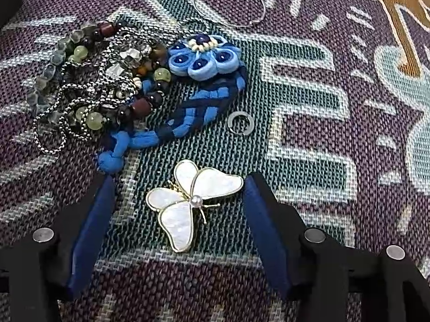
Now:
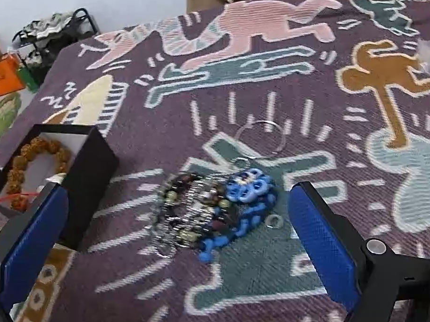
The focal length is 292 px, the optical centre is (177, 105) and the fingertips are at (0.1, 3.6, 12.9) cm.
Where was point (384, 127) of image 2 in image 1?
[395, 46]
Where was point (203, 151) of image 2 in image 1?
[143, 2]
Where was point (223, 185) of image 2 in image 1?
[164, 47]
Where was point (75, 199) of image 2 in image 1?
out of view
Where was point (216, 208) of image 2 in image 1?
[146, 81]
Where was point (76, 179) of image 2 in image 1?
out of view
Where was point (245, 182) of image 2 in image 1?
[202, 48]
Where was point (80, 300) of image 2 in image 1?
out of view
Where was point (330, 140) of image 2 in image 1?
[328, 33]
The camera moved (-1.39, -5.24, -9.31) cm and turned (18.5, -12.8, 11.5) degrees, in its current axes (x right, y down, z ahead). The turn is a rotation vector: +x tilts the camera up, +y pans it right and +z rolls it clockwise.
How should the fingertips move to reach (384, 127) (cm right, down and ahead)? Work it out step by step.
Match in image 1: (395, 46)
Lens distortion: noticeable, but triangulation still works here
Corrected for the turn = (395, 46) rotated by (-18.5, 12.8, -11.5) degrees = (495, 81)
Disparity in x = 495 − 384 = 111 px
Pixels from centre = 495 − 177 = 318 px
Depth = (focal length × move right − pixels from centre × move ahead) ÷ disparity = (292 × (-1.39) − 318 × (-9.31)) ÷ 111 = (-405.88 − (-2960.58)) ÷ 111 = 2554.7 ÷ 111 = 23.0 cm
Right of the camera ≈ 20.2 cm
Down from the camera ≈ 2.1 cm
Offset = (right, down, depth) − fingertips = (20.2, 2.1, 23.0) − (0.1, 3.6, 12.9) = (20.1, -1.5, 10.1) cm
Between the fingers? no
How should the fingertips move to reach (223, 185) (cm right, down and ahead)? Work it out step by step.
Match in image 1: (164, 47)
Lens distortion: too large to triangulate
Depth by eye ≈ 23.9 cm
Right of the camera ≈ 3.9 cm
Down from the camera ≈ 6.8 cm
Offset = (right, down, depth) − fingertips = (3.9, 6.8, 23.9) − (0.1, 3.6, 12.9) = (3.8, 3.2, 11.0) cm
Between the fingers? no
